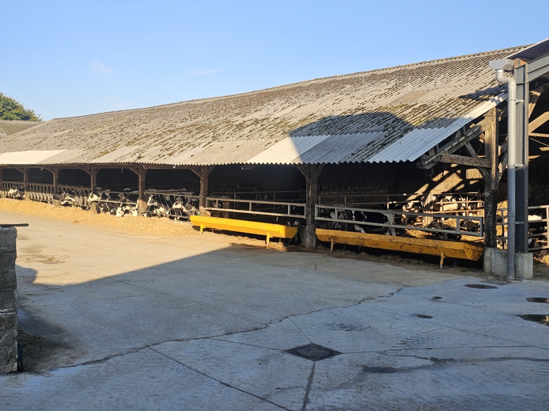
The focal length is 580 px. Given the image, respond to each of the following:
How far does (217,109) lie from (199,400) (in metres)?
22.8

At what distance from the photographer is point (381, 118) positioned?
1615cm

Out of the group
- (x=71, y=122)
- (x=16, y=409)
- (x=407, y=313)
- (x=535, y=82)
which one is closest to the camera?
(x=16, y=409)

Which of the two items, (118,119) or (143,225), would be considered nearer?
(143,225)

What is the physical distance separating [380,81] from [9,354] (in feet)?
58.6

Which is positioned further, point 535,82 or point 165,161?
point 165,161

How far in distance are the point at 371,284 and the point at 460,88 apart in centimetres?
729

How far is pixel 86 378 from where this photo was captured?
5.91m

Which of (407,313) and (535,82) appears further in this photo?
(535,82)

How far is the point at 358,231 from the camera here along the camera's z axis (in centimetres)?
1589

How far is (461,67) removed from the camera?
18655mm

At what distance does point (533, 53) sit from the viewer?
478 inches

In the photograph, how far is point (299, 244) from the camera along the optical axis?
16.6m

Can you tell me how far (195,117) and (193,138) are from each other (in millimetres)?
5007

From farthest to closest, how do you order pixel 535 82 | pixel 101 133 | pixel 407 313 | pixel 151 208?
pixel 101 133, pixel 151 208, pixel 535 82, pixel 407 313

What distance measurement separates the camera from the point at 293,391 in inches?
223

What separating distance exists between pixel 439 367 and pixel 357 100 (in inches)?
555

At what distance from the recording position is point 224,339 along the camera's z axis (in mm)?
7412

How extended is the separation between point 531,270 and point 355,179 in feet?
25.8

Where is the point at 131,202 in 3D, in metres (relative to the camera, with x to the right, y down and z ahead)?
(-5.93, -0.14, 23.84)

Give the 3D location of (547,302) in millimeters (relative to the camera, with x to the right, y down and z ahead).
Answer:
(4488, 1589, 9937)

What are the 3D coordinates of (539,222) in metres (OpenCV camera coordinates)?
(7.10, 0.43, 16.06)

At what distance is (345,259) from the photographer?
14.3 m
